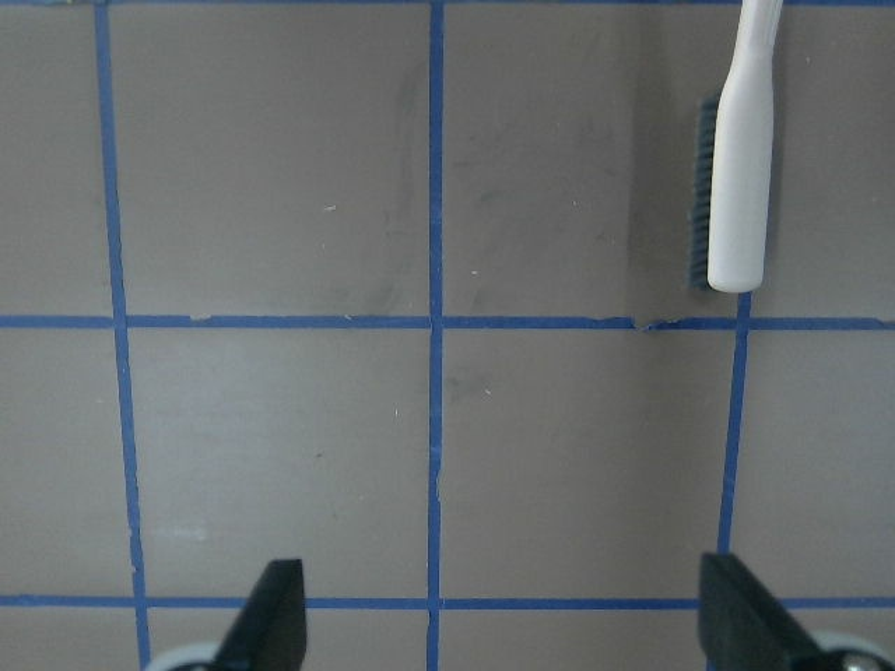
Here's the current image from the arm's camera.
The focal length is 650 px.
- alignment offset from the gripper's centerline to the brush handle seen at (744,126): right: 0.18 m, up: 0.17 m
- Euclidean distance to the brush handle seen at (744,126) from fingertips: 0.37 m
